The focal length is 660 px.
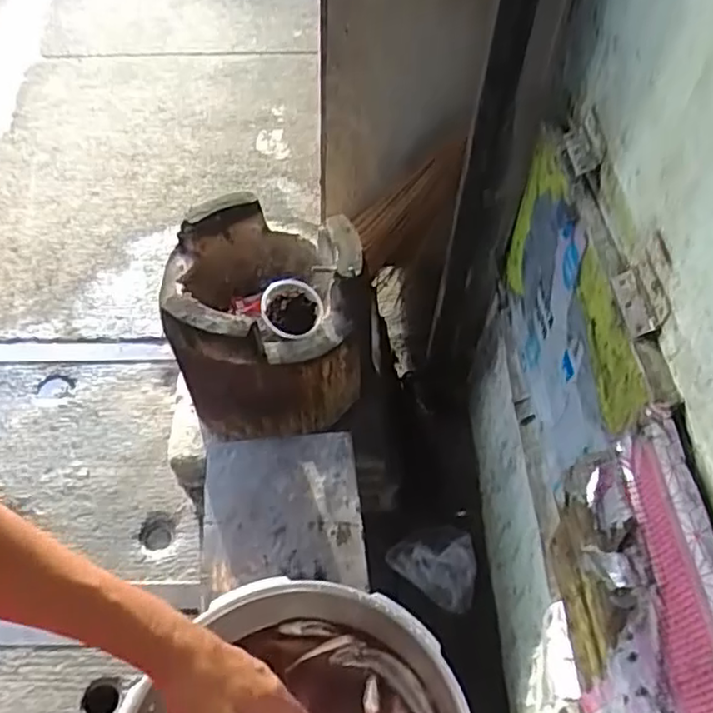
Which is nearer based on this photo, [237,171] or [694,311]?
[694,311]

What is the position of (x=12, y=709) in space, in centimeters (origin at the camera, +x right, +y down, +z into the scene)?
(-57.4, 58.9, 111.0)

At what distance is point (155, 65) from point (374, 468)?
1.961 metres

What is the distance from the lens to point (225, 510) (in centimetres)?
88.1

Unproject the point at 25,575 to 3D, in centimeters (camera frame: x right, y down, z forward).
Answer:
(-18.4, 12.2, 36.9)

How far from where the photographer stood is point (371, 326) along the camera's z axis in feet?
3.984

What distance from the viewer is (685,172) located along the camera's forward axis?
0.545 m

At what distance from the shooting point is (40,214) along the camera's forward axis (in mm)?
1915

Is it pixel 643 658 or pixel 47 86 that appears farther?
pixel 47 86

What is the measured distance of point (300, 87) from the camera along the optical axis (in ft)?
7.151

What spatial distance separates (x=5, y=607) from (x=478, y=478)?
102.0 cm

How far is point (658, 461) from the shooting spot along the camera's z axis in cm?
50.8

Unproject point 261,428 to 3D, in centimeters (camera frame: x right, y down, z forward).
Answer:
(-16.0, 12.2, 112.3)

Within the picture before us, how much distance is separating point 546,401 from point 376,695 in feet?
1.345

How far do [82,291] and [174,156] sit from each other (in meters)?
0.628

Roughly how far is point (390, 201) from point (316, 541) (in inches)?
25.58

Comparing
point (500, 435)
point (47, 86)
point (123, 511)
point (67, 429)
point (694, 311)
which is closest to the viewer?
point (694, 311)

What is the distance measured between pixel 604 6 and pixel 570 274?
289 mm

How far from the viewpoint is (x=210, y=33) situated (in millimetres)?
2545

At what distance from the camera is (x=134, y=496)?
1330mm

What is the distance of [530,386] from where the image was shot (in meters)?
0.917

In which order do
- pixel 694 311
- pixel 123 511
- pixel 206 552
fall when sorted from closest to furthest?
pixel 694 311
pixel 206 552
pixel 123 511

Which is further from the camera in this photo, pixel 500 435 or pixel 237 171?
pixel 237 171
